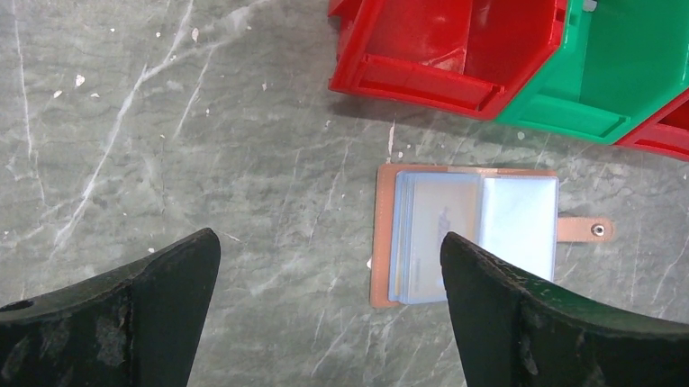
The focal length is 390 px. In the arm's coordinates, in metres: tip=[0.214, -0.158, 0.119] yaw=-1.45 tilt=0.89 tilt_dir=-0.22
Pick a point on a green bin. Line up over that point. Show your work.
Green bin: pixel (616, 71)
Going straight down, the gripper lands at: (269, 208)
Offset right in the image ≈ 0.266 m
Offset up in the image ≈ 0.106 m
Image right, in the arm's axes = (cos(yaw), sin(yaw)) = (cos(-1.45), sin(-1.45)) = (0.121, -0.993)
Image up, in the arm's axes = (-sin(yaw), cos(yaw)) = (0.993, 0.121)
Move = offset right × image right + offset up × image up = 0.266 × (0.121, -0.993) + 0.106 × (0.993, 0.121) = (0.137, -0.251) m
Goal = tip + move = (0.214, -0.158) + (0.137, -0.251) = (0.351, -0.409) m
Distance to move = √(0.137² + (-0.251)²) = 0.286 m
Already lined up (within 0.02 m)? 0.286 ≥ 0.02, so no
